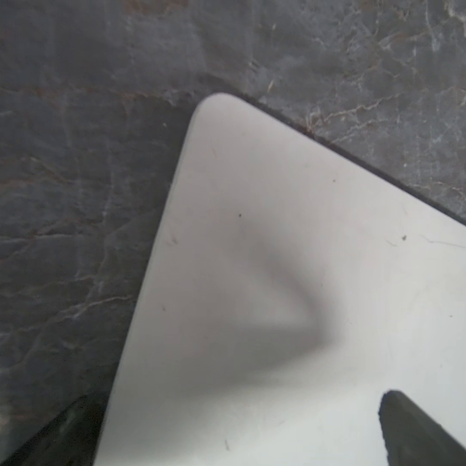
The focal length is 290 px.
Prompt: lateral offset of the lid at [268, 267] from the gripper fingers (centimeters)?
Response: It comes to 1.2 cm right.

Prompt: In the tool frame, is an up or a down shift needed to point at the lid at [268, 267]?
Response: Shift up.

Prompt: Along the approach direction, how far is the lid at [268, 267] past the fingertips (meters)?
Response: 0.035 m along the approach axis.

